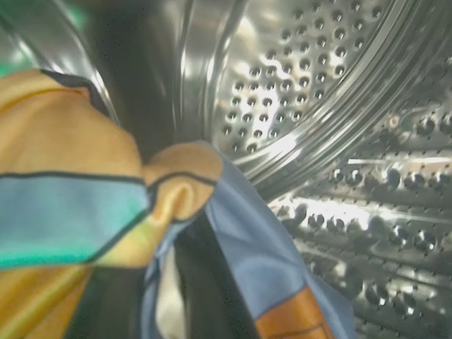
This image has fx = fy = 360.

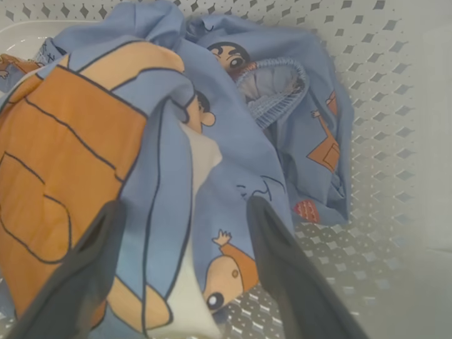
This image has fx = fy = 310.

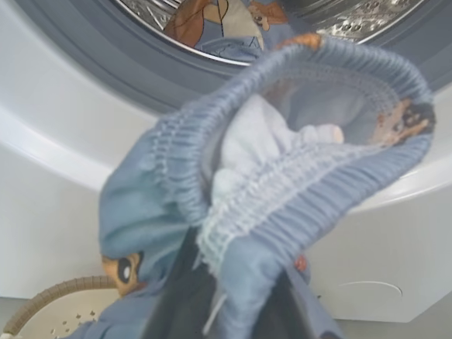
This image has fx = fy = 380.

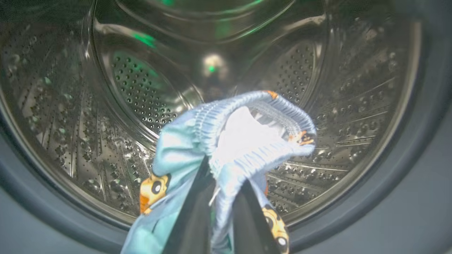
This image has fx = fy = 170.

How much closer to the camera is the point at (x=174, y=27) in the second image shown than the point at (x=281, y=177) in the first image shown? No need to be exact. 15 centimetres
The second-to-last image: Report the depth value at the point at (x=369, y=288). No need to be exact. 45 centimetres
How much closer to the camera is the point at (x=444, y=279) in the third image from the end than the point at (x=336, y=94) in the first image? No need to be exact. 15 centimetres
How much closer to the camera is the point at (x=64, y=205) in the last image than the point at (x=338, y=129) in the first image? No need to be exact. 16 centimetres
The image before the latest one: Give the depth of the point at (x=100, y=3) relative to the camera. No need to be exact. 27 centimetres
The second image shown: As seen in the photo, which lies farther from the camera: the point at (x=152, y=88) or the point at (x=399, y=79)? the point at (x=399, y=79)
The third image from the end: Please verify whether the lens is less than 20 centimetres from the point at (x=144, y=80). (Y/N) Y
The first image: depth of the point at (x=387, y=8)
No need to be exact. 28 centimetres
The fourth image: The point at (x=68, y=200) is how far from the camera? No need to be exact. 17 centimetres
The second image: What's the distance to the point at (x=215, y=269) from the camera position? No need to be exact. 12 centimetres
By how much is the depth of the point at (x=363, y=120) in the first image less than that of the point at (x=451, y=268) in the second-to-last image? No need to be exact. 10 centimetres
